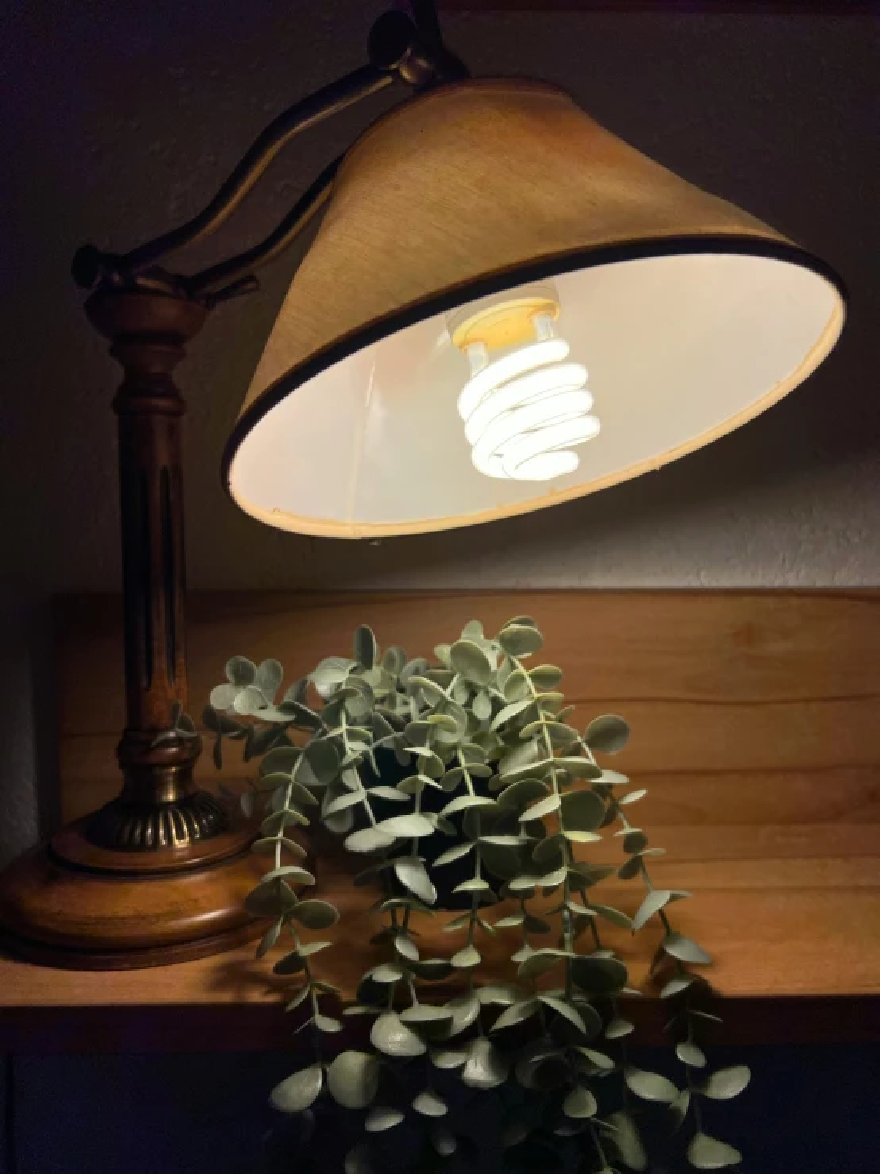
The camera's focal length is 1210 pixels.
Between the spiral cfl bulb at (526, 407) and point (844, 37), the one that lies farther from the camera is point (844, 37).
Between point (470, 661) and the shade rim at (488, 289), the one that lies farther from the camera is point (470, 661).
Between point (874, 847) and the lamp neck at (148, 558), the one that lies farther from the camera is point (874, 847).
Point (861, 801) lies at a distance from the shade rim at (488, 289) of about 21.6 inches.
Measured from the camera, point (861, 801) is 33.6 inches away.
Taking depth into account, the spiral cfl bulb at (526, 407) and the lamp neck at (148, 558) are 9.1 inches apart.
